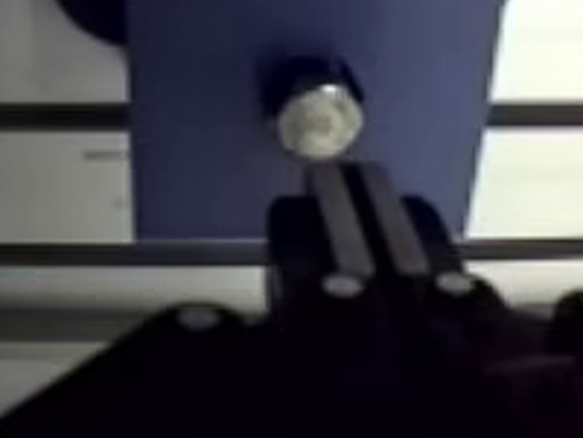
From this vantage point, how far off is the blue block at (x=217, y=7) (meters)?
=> about 0.211 m
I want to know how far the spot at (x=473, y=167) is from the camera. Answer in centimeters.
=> about 23.8 cm
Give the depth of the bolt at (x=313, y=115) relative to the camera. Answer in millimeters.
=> about 218 mm
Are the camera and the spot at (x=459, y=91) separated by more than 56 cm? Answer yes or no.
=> no
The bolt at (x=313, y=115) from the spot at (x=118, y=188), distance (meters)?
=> about 0.117 m
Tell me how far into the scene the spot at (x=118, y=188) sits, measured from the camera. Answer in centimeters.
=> about 32.1 cm
